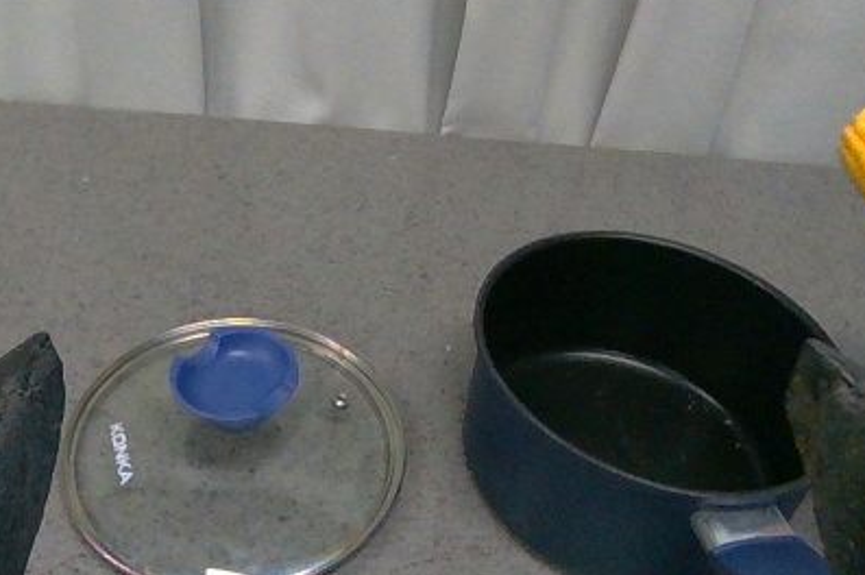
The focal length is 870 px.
Determine if the pot at pixel column 632, row 515 is positioned left of the end effector.
no
How far is it, along the gripper's heading, from the fingertips to the pot at pixel column 632, row 515?
approx. 161 mm
Estimate the vertical offset, in the gripper's frame, from the end-effector axis to the pot at pixel column 632, row 515.
down by 215 mm
